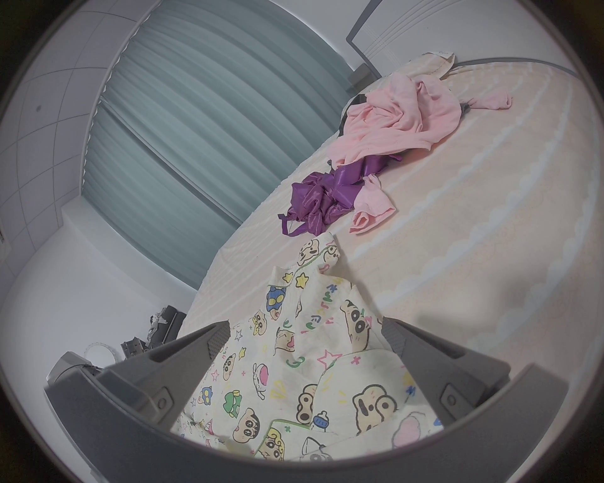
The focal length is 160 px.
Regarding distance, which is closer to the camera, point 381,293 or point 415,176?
point 381,293

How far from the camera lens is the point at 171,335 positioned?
1.60 m

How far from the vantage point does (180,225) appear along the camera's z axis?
1593mm

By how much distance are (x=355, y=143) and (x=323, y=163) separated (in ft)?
1.20

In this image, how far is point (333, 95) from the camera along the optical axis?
1041mm

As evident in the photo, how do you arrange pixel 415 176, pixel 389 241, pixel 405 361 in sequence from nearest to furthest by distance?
pixel 405 361, pixel 389 241, pixel 415 176

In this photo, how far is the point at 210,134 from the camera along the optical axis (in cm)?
112.9

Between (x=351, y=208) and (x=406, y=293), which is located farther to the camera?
(x=351, y=208)

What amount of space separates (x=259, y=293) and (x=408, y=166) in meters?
0.38

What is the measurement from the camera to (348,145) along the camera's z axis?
0.960ft

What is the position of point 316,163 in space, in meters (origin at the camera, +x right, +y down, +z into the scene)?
(0.070, -0.361, 0.702)

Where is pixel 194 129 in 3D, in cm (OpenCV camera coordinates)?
(-93.9, -98.4, 108.3)

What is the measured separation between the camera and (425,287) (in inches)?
4.76

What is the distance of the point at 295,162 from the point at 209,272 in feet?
3.75

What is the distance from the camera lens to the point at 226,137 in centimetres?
116.3

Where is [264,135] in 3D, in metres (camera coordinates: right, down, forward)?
(-0.311, -0.881, 1.181)

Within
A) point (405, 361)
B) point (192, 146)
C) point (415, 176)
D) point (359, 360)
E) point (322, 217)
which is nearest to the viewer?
point (405, 361)

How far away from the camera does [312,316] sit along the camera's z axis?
0.17 metres

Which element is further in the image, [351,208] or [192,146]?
[192,146]

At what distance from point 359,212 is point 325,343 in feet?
0.56

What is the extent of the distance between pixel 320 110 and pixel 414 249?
1438mm

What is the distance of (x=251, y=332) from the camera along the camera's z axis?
263 mm

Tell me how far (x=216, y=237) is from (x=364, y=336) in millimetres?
1890
